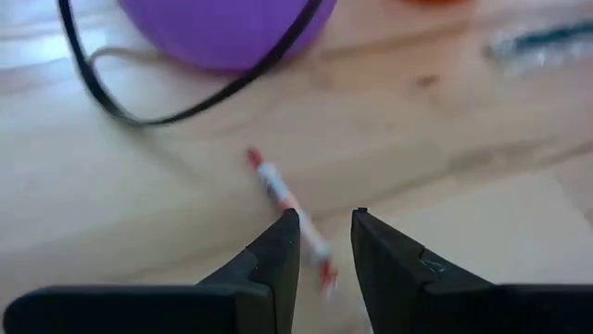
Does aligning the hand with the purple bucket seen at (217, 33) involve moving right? No
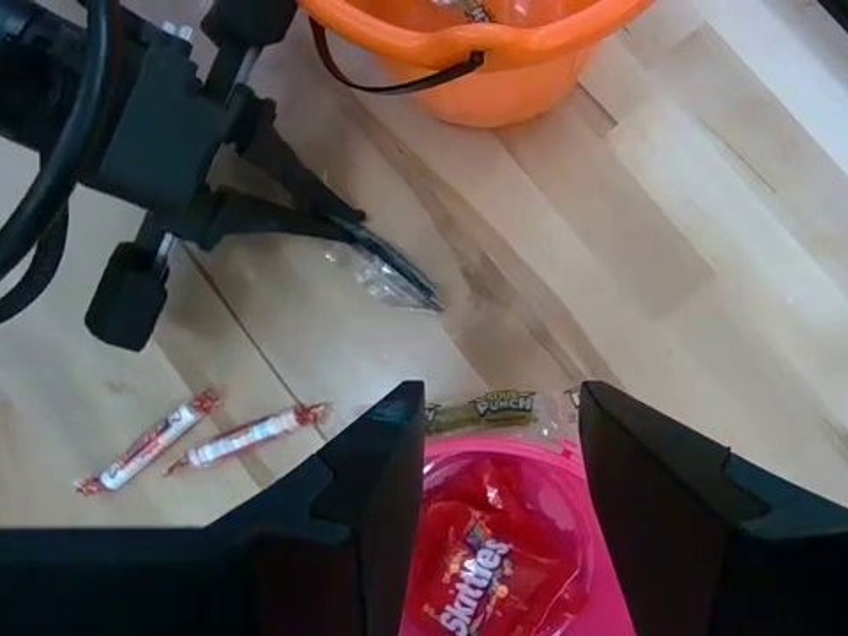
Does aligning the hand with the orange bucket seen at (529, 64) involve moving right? Yes
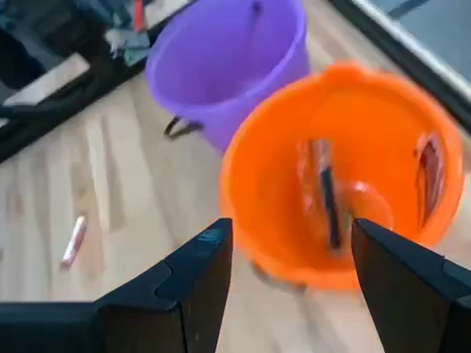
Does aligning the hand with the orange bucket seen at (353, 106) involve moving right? Yes
